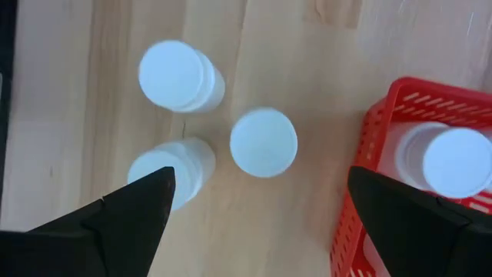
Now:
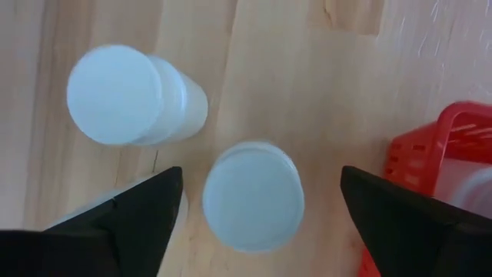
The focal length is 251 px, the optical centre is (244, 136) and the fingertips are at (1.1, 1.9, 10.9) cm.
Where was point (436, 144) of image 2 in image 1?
[387, 108]
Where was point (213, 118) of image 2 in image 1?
[229, 95]
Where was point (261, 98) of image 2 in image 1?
[266, 78]
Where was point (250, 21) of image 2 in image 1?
[258, 18]
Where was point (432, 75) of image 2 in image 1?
[397, 60]
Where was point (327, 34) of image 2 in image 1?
[317, 28]
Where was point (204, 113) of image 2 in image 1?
[222, 91]
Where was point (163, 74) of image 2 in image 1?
[203, 61]
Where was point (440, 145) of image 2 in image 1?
[388, 110]
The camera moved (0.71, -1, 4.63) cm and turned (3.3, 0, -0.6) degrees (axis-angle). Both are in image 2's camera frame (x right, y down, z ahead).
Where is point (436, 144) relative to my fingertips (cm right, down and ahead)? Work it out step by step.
Same point in image 1: (387, 108)
Lens distortion: small
Without the rotation = (387, 108) rotated by (-3.3, 0, 0.6) degrees = (387, 124)
Disparity in x = 387 - 436 = -49 px
Pixels from centre = 387 - 244 = 143 px
Depth = (focal length * move right - pixels from centre * move ahead) / disparity = (251 * 0.71 - 143 * 4.63) / (-49) = (178.21 - 662.09) / (-49) = -483.88 / (-49) = 9.9 cm
Right of the camera = (x - centre x) * depth / focal length = (436 - 244) * 9.9 / 251 = 7.6 cm
Down from the camera = (y - centre y) * depth / focal length = (144 - 136) * 9.9 / 251 = 0.3 cm
From the fingertips = (right, down, depth) - fingertips = (7.6, 0.3, 9.9) - (1.1, 1.9, 10.9) = (6.5, -1.6, -1.0) cm
Between the fingers? no
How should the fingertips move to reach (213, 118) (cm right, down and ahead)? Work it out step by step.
Same point in image 1: (229, 95)
Lens distortion: small, but the point shifts too little to triangulate reliably
Depth by eye ≈ 15.5 cm
Right of the camera = (x - centre x) * depth / focal length = (213 - 244) * 15.5 / 251 = -1.9 cm
Down from the camera = (y - centre y) * depth / focal length = (118 - 136) * 15.5 / 251 = -1.1 cm
From the fingertips = (right, down, depth) - fingertips = (-1.9, -1.1, 15.5) - (1.1, 1.9, 10.9) = (-3.0, -3.0, 4.6) cm
Between the fingers? no
